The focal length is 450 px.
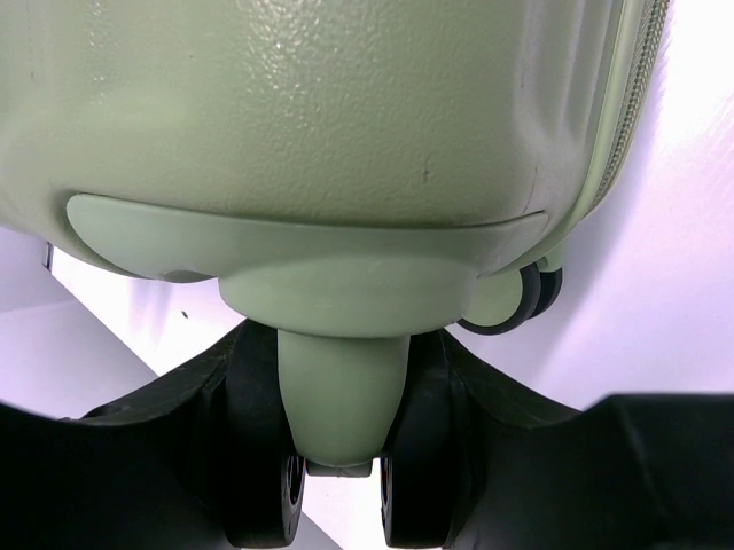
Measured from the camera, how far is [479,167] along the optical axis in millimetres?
67

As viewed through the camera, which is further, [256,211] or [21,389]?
[21,389]

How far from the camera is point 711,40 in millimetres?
204

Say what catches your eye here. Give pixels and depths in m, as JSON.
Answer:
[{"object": "green caster leg", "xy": [342, 391], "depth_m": 0.086}]

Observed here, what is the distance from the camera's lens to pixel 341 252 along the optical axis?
7.2 cm

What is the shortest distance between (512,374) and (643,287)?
89 mm

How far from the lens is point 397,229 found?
6.9 cm

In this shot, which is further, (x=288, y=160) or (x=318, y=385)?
(x=318, y=385)

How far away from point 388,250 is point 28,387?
0.62 metres

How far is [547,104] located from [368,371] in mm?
56

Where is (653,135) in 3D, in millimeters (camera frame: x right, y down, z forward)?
(140, -69, 221)

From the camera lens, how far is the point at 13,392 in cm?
50.7

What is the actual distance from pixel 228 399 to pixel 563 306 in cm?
21.5

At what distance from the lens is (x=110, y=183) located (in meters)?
0.07

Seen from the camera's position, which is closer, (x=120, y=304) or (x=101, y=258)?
(x=101, y=258)

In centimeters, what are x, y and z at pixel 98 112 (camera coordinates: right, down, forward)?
(-4.1, -2.5, 6.7)

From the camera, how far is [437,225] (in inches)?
2.74

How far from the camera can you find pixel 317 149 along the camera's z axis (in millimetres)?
63
